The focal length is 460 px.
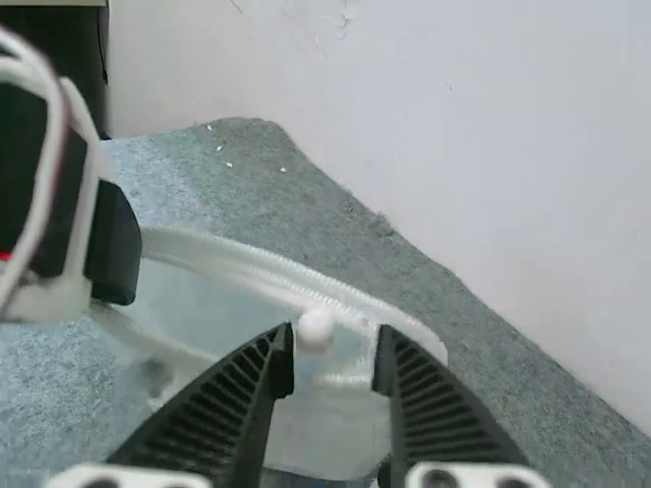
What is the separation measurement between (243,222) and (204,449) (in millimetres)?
439

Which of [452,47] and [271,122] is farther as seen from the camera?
[271,122]

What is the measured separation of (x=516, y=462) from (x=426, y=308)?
380 mm

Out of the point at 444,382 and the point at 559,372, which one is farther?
the point at 559,372

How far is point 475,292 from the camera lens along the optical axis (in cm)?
46.7

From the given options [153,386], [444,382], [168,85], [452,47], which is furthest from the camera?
[168,85]

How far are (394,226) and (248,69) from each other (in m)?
0.324

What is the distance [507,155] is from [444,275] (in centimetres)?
14.0

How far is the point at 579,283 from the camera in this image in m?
0.392

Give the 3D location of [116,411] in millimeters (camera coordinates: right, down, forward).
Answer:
(-148, 113, 312)

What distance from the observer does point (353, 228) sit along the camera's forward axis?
1.741 feet

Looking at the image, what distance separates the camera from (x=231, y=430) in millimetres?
88

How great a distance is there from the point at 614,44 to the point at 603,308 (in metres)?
0.205

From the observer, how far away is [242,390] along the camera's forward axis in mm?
99

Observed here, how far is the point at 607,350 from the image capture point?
388mm

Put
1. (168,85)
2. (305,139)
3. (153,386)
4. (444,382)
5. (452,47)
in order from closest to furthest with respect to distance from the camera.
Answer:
(444,382)
(153,386)
(452,47)
(305,139)
(168,85)

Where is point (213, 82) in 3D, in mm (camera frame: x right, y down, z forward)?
(-193, -257, 729)

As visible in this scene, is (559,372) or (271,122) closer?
(559,372)

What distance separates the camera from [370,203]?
53.7cm

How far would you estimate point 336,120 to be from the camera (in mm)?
552

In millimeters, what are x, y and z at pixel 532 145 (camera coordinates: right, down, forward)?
(169, -85, 393)

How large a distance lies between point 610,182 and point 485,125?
116mm

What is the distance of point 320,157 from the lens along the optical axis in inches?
22.87
